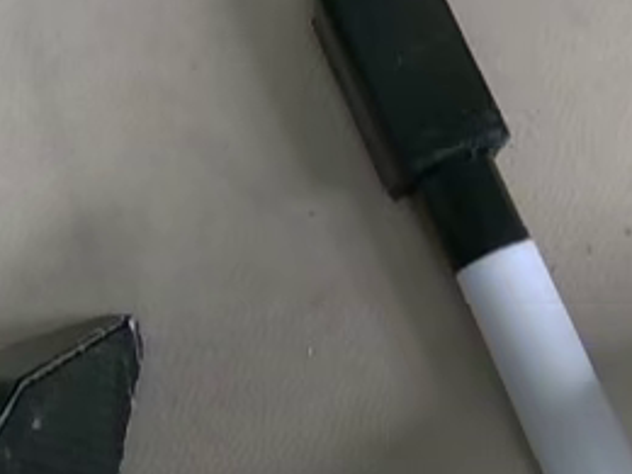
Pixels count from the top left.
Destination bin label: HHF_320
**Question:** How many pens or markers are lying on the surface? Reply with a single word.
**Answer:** One

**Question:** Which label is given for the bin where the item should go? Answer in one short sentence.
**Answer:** The destination bin label is HHF_320.

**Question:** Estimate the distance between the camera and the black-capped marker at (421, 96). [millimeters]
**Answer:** Maybe 98 millimeters.

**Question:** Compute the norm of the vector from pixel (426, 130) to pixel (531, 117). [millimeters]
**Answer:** That's roughly 19 millimeters.

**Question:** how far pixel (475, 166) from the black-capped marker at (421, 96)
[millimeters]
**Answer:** My estimate is 9 millimeters.

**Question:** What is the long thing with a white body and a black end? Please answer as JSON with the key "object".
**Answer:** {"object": "marker"}

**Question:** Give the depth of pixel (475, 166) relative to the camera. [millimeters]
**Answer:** Approximately 99 millimeters.

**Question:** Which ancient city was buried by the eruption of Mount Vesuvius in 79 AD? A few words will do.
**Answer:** Pompeii, in Roman Italy

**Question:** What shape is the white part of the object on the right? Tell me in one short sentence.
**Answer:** It is a long, straight cylinder.

